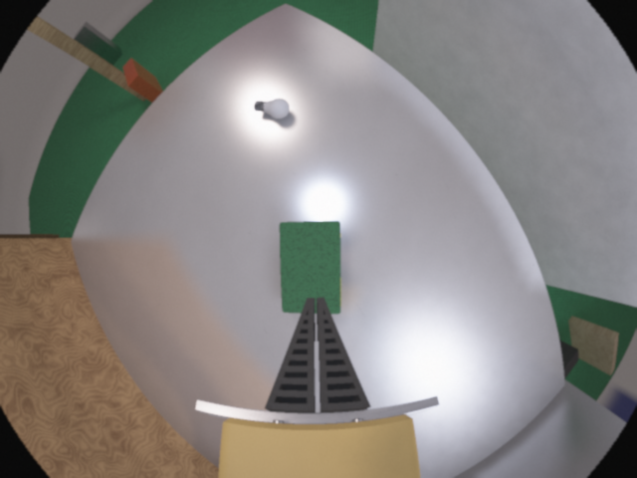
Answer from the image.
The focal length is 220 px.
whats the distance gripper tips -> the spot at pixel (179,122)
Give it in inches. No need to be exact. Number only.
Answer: 15
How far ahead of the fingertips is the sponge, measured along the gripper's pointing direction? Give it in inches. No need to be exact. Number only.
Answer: 4
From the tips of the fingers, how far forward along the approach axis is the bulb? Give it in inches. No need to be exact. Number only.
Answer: 9
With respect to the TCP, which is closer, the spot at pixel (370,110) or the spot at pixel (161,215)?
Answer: spot at pixel (370,110)
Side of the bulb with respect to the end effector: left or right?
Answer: left
